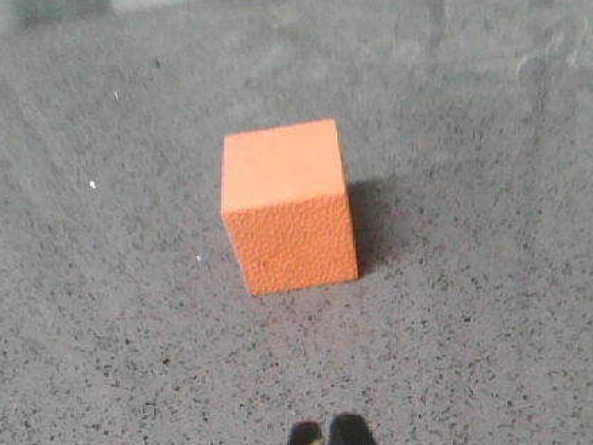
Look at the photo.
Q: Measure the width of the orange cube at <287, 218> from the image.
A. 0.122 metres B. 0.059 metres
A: B
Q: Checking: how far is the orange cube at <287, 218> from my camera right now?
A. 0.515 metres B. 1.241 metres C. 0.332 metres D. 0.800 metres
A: C
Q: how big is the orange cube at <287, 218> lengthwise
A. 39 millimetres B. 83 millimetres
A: B
